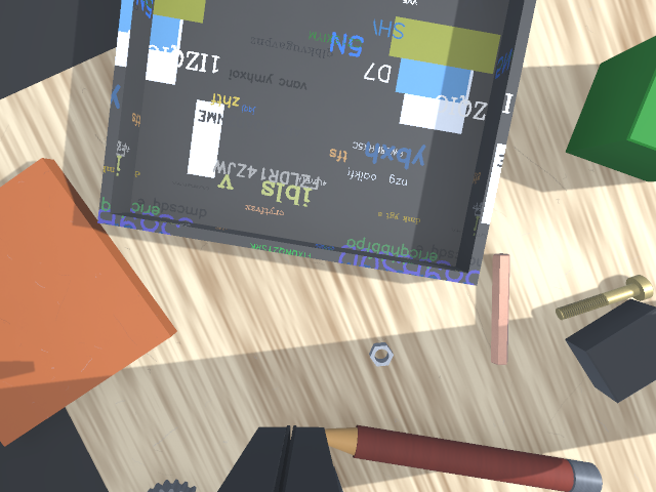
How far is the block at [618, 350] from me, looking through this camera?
approximately 7 in

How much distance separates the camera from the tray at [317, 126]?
approximately 7 in

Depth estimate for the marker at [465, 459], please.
approximately 8 in

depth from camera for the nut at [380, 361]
approximately 8 in

